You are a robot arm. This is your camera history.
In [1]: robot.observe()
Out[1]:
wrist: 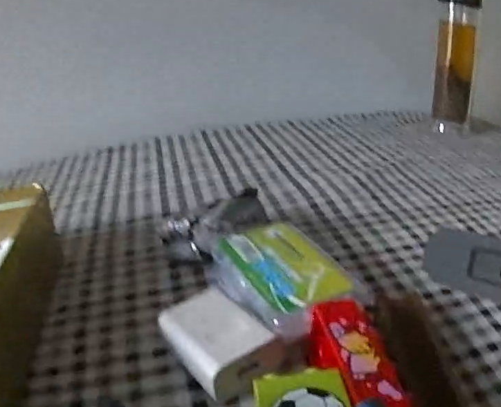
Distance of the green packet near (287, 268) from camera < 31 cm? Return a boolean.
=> True
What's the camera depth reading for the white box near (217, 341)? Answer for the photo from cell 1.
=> 16.7 cm.
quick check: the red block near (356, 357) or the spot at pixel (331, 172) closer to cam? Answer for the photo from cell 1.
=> The red block near (356, 357).
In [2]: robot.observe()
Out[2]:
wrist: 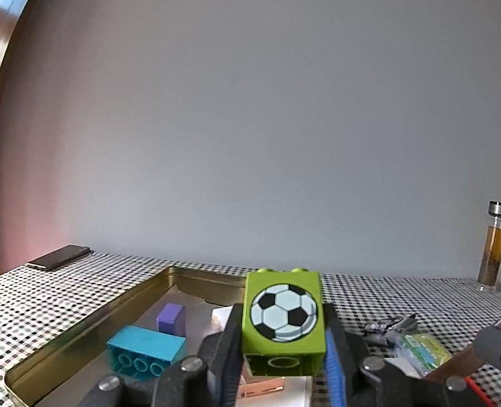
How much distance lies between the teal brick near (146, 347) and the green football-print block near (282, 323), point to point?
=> 15.4 cm.
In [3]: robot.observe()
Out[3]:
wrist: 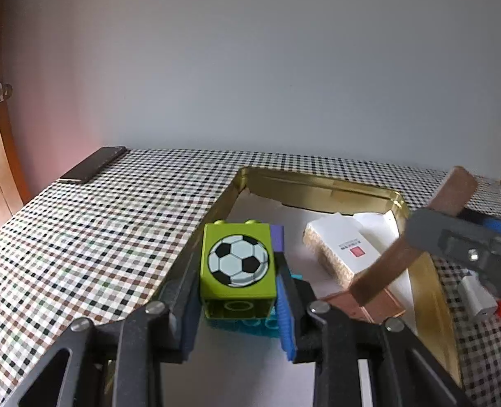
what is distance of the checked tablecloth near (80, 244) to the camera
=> 23.7 cm.
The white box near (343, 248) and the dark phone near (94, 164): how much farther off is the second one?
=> 20.5 cm.
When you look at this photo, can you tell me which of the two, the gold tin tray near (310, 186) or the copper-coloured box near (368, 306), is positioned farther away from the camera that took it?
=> The gold tin tray.
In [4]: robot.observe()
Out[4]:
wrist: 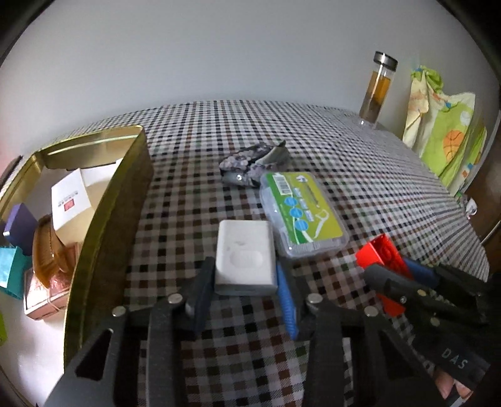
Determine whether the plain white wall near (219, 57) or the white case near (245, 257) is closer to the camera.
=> The white case.
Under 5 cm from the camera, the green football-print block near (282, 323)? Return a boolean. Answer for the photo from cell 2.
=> False
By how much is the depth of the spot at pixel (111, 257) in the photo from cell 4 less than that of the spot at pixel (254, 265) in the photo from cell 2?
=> 48.0 cm.
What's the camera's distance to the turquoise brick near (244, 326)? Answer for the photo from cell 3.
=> 16.2 cm.
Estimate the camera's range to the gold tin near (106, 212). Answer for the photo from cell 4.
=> 9.2 cm.
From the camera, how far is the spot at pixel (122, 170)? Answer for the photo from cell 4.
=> 11.3 cm.
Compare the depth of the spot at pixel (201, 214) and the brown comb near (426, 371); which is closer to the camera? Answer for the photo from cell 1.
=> The brown comb near (426, 371).
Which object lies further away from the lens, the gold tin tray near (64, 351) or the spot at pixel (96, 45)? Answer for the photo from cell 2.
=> The spot at pixel (96, 45).
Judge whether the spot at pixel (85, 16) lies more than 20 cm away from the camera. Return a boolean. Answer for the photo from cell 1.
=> True
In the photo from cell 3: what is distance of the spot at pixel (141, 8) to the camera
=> 36.1 cm.
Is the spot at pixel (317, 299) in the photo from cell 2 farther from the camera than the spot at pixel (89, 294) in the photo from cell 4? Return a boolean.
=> True
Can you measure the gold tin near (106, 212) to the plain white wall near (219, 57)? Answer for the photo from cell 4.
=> 37.0 cm.
